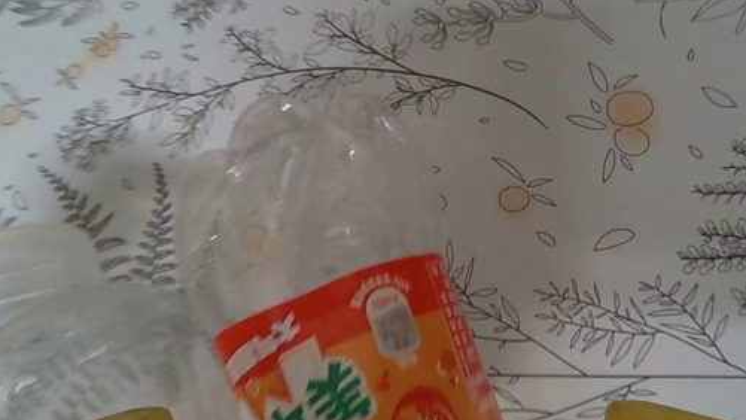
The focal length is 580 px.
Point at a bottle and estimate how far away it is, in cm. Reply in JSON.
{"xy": [313, 273], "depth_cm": 17.3}
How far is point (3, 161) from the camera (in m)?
0.201
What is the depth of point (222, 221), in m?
0.182
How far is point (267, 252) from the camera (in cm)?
17.7
